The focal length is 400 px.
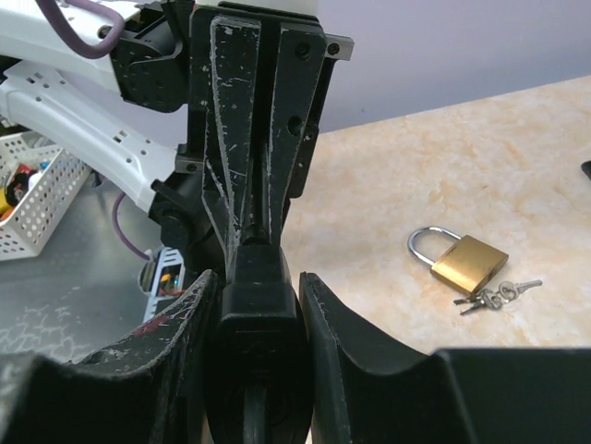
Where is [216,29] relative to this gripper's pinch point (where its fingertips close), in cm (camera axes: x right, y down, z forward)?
(-2.2, -10.3, 1.9)

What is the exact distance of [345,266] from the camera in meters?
0.487

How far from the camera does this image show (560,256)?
43.7cm

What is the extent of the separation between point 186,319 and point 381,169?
1.763 feet

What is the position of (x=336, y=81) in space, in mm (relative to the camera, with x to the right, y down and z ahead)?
(70, -242, 696)

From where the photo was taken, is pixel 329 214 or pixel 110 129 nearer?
pixel 110 129

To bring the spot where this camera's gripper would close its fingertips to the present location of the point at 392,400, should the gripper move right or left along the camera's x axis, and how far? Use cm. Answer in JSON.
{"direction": "right", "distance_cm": 2.3}

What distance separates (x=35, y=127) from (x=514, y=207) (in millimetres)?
552

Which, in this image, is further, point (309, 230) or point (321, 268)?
point (309, 230)

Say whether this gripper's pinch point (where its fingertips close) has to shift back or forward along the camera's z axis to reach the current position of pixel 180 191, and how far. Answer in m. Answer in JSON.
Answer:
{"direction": "forward", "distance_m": 0.273}

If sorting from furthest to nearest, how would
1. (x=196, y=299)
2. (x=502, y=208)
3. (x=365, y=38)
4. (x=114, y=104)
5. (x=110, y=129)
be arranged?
(x=114, y=104) > (x=365, y=38) > (x=502, y=208) > (x=110, y=129) > (x=196, y=299)

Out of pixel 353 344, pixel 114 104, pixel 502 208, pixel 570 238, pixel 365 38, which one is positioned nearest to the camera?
pixel 353 344

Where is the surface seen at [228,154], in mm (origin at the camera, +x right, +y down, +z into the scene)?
(-31, -31, 181)

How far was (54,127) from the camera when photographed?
0.396 meters

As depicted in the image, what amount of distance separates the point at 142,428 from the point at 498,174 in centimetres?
57.6

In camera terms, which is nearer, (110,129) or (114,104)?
(110,129)

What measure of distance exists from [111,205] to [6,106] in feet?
0.983

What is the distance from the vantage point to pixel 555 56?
691mm

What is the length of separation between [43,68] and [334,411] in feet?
1.508

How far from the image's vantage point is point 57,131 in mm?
398

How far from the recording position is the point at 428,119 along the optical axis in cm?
66.7

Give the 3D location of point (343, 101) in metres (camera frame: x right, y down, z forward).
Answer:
(0.086, -0.215, 0.720)

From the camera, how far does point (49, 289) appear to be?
556 millimetres

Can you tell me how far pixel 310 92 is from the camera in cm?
18.4

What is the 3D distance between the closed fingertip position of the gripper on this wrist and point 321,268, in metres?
0.349

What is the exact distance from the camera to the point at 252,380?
9.8 cm

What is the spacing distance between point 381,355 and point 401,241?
436mm
